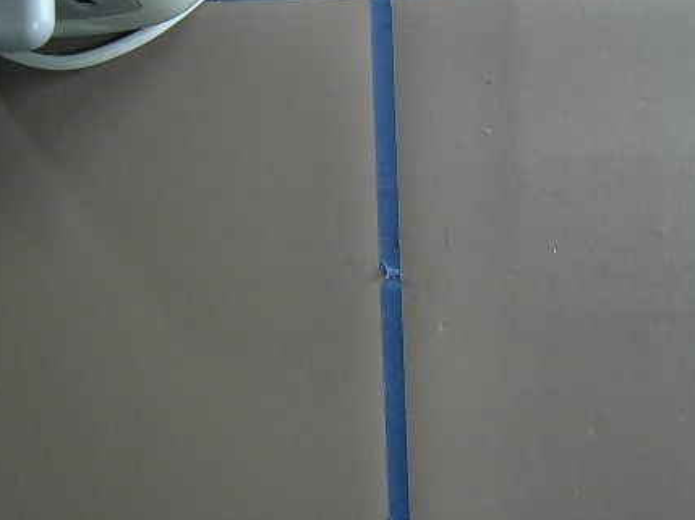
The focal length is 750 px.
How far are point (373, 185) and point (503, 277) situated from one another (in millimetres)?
74

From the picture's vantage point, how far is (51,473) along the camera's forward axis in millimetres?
356

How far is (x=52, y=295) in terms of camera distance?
35.2 centimetres

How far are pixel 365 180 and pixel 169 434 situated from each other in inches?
5.91

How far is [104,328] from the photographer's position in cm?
35.2

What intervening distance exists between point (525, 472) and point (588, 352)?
2.50 inches

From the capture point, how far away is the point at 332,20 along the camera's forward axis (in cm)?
34.5

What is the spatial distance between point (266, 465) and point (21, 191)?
17.1 cm

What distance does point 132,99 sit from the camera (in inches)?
13.68

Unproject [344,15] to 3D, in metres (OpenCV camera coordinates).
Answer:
(-0.001, -0.112, 0.344)

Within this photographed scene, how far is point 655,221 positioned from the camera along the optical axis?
0.347 metres

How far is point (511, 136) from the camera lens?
0.346 m

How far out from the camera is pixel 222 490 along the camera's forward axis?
0.355 metres

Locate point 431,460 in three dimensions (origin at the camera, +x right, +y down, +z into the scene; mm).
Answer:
(39, 94, 353)

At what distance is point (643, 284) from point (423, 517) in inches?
5.89

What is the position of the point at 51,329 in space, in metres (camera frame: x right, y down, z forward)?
(-0.138, 0.032, 0.353)

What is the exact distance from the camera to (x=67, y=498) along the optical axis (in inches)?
14.01

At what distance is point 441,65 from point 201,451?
0.692ft
